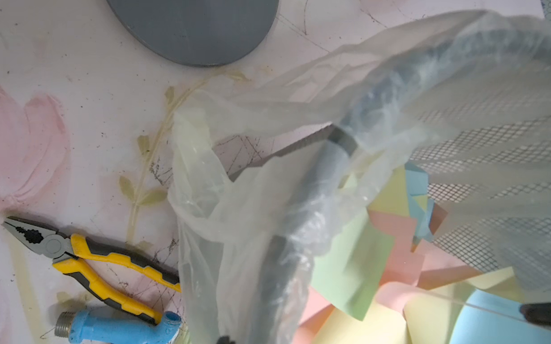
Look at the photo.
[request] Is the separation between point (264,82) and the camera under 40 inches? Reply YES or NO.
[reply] YES
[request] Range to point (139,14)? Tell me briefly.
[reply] The camera is 11.6 inches from point (139,14).
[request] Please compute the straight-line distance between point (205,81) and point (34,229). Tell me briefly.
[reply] It's about 8.4 inches.
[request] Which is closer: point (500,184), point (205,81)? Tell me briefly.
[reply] Closer: point (500,184)
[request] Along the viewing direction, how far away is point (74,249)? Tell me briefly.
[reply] It's about 10.1 inches away.
